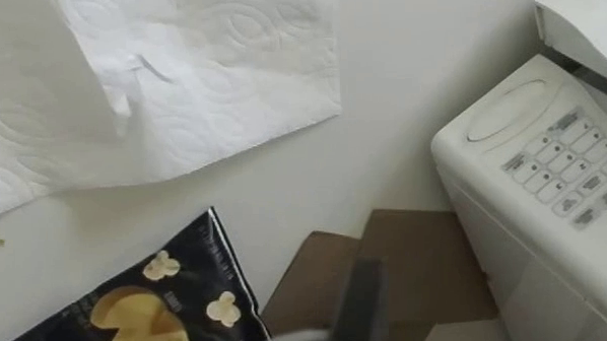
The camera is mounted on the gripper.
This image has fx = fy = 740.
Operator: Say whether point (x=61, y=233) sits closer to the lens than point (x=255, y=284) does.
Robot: Yep
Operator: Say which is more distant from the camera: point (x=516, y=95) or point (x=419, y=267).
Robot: Point (x=419, y=267)
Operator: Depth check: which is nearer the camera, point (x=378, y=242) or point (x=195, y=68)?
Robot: Point (x=195, y=68)
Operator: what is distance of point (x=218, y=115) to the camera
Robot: 17.1 in
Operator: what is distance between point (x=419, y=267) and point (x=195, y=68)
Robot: 9.8 in
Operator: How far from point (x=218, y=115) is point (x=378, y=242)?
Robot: 6.7 in
